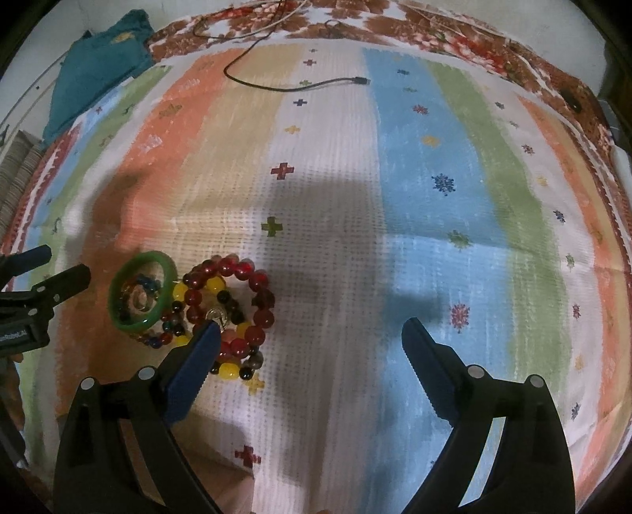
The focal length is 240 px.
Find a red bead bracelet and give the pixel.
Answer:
[221, 269]

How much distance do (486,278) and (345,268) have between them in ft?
0.383

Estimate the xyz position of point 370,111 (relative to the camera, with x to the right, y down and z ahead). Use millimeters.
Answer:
(61, -164, 231)

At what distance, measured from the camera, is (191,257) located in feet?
0.583

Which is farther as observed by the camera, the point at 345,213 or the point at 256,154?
the point at 256,154

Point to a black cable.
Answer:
(300, 89)

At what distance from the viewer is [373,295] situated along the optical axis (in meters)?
0.159

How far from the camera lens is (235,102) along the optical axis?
249 mm

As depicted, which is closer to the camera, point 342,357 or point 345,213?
point 342,357

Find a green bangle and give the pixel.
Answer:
[130,324]

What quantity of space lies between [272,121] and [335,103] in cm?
7.7

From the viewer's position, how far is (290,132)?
220mm

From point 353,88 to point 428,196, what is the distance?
0.598 ft

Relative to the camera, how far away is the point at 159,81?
30.2 centimetres

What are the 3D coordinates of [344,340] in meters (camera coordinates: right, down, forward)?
(0.019, 0.053, 0.150)

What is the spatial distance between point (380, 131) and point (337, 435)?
266 mm

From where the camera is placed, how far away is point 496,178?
197 millimetres

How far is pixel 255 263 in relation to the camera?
0.565ft

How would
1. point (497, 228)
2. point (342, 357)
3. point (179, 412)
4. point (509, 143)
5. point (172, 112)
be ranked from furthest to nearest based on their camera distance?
point (172, 112), point (509, 143), point (497, 228), point (342, 357), point (179, 412)

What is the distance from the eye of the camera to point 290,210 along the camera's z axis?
18.5 centimetres
